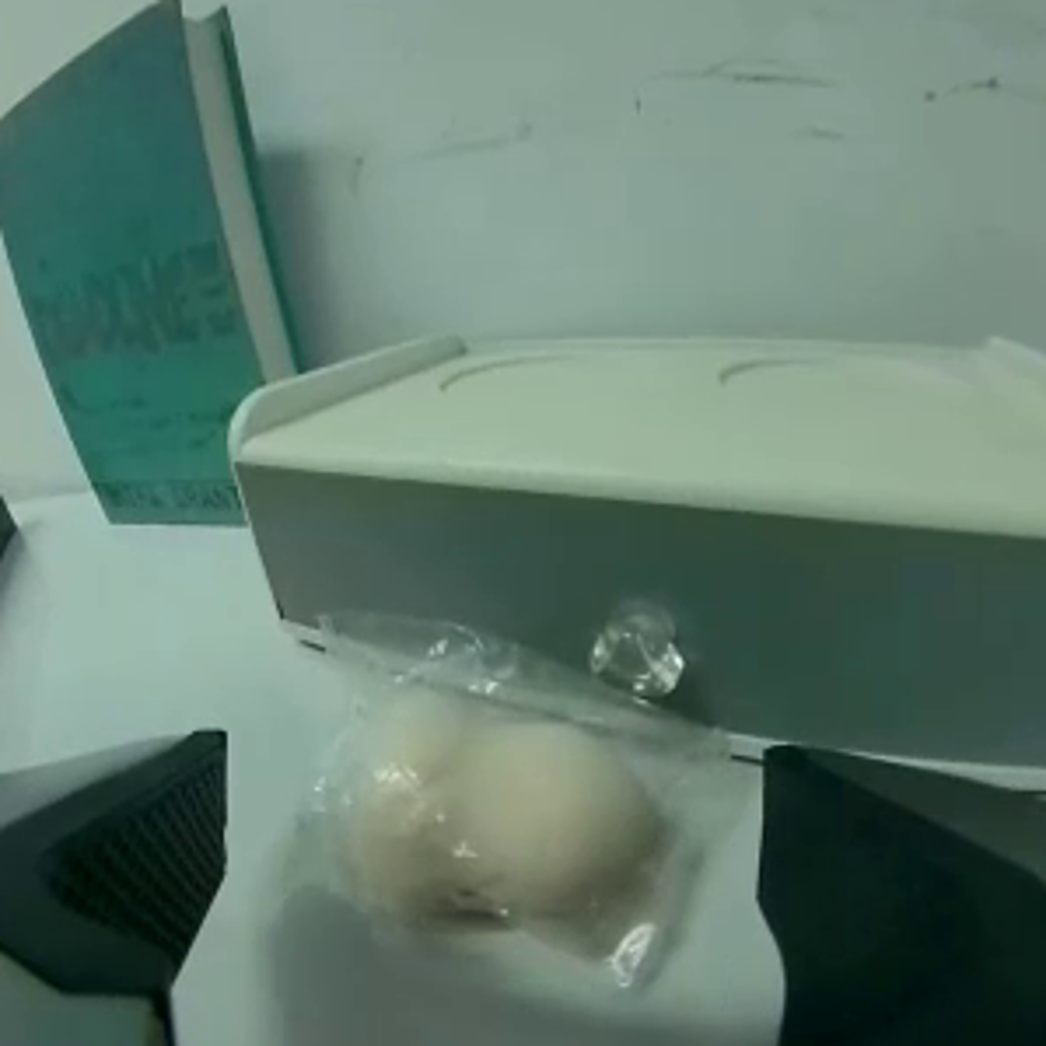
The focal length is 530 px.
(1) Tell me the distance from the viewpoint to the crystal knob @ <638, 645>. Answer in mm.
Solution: about 105 mm
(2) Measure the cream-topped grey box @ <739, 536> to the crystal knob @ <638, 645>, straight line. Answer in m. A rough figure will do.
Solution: about 0.03 m
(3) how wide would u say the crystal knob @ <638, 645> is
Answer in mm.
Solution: about 19 mm
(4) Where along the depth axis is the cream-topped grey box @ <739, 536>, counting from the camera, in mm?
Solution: about 91 mm
